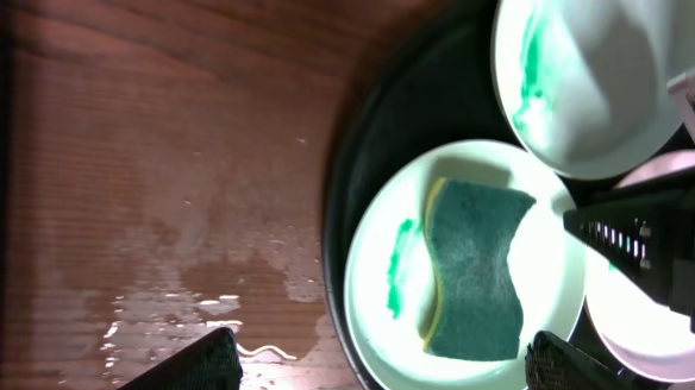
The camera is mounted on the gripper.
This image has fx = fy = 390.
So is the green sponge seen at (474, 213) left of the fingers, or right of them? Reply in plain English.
Relative to my fingers, the green sponge seen at (474, 213) is on my right.
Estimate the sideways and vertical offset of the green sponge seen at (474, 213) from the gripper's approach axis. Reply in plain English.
The in-plane displacement from the gripper axis to the green sponge seen at (474, 213) amounts to 56 mm to the right and 32 mm down.
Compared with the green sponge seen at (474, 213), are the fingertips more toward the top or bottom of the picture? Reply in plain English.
The fingertips are nearer the bottom of the picture than the green sponge seen at (474, 213).
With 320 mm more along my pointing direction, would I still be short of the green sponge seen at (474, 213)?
No
